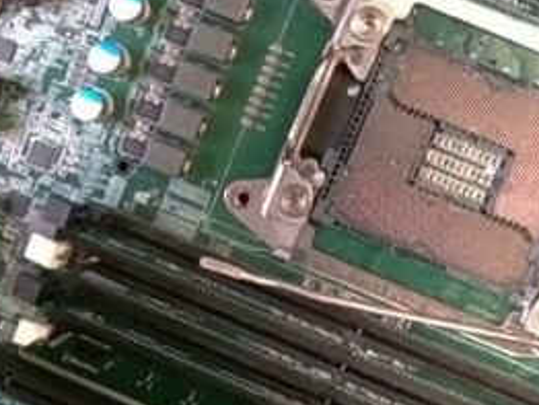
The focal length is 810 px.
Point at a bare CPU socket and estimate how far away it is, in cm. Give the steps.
Pixel: (480, 165)
Edge pixels: (424, 258), (498, 74)
Size in the image = √((498 - 424)² + (258 - 74)²) = 198 px
True size ≈ 4.8 cm
Distance = focal length × true size / size in the image = 810 × 4.8 / 198 = 19.6 cm
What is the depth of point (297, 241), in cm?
20.7
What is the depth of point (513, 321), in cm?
20.4
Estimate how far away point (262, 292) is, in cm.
20.5
